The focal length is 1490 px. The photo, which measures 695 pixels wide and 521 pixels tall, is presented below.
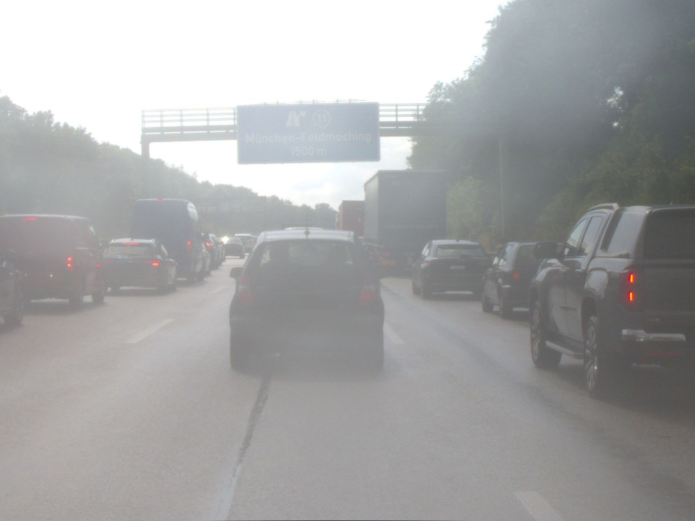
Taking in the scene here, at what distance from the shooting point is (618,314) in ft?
41.8

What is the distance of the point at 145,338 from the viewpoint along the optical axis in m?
21.5

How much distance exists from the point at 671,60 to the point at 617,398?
46912 mm

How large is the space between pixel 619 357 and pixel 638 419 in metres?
0.75

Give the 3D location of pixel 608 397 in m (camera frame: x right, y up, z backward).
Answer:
(2.32, -1.21, -13.25)

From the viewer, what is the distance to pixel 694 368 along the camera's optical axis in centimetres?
1260

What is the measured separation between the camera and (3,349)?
19379 mm

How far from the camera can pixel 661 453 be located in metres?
10.5

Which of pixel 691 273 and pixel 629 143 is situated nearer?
pixel 691 273

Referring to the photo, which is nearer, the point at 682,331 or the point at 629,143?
the point at 682,331

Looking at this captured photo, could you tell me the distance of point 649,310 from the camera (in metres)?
12.6

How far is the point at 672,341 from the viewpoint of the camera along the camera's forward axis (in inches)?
496

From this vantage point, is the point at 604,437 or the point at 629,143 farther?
the point at 629,143

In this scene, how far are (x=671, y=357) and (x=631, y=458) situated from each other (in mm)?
2652

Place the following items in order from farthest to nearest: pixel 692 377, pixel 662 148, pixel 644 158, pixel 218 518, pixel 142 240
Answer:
pixel 644 158, pixel 662 148, pixel 142 240, pixel 692 377, pixel 218 518

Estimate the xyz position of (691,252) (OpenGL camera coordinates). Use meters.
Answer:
(2.91, 0.06, -12.60)

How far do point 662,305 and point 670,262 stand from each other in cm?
37

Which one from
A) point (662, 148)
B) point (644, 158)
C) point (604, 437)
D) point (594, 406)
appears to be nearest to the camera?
point (604, 437)

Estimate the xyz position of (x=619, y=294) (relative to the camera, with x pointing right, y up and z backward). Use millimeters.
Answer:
(2338, -289, -12839)

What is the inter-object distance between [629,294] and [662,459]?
275 cm

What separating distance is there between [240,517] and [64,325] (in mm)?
17220

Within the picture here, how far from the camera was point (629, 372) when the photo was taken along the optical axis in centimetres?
1322

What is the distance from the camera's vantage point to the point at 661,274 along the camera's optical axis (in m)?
12.6
